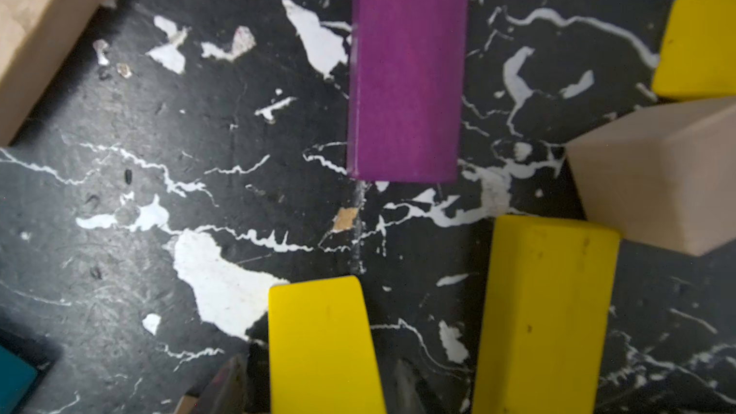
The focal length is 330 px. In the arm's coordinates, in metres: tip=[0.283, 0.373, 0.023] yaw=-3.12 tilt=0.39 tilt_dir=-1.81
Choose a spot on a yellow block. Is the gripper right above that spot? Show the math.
Yellow block: pixel (324, 334)
Spot straight below the gripper: (321, 376)
Gap right in the picture ≈ -0.001 m
Gap up in the picture ≈ 0.016 m
Picture right, in the arm's axes = (cos(yaw), sin(yaw)) = (cos(-3.12), sin(-3.12)) = (-1.000, -0.022)
Picture up, in the arm's axes = (-sin(yaw), cos(yaw)) = (0.022, -1.000)
Move = gap right × picture right + gap up × picture up = -0.001 × (-1.000, -0.022) + 0.016 × (0.022, -1.000) = (0.001, -0.016) m
Target = tip + move = (0.283, 0.373) + (0.001, -0.016) = (0.284, 0.357) m
Distance to move = √(0.001² + (-0.016)²) = 0.016 m
Lined up (within 0.02 m)? 0.016 < 0.02, so yes
